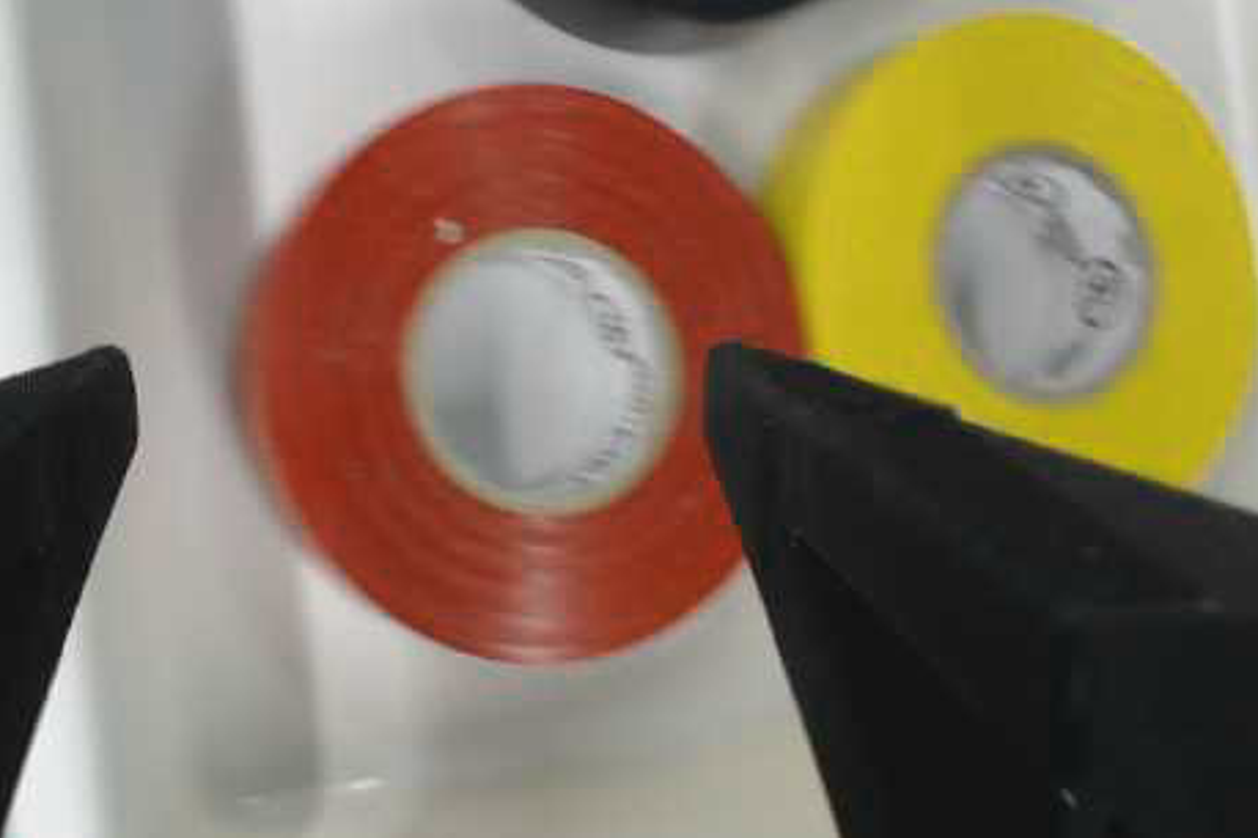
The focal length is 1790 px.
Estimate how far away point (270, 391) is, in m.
0.219
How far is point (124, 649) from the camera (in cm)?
20.7
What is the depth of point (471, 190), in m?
0.226
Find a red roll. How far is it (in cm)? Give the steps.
Location: (515, 369)
Edge pixels: (437, 637), (590, 92)
Apparent size = √((590 − 437)² + (637 − 92)²) = 566 px
Real size ≈ 7.2 cm
Depth = focal length × real size / apparent size = 1790 × 7.2 / 566 = 22.8 cm
